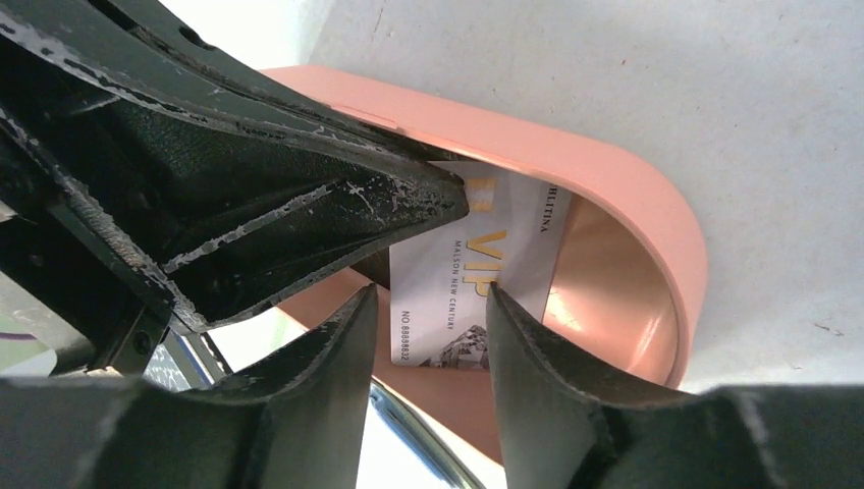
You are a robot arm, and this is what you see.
Would the centre of the photo get closer to the pink oblong tray at <611, 174> if the pink oblong tray at <611, 174> were nudged slightly rightward?
Answer:
no
If every pixel's x were replaced by width minus x, which side would the pink oblong tray at <611, 174> land on, left or right?
Answer:
left
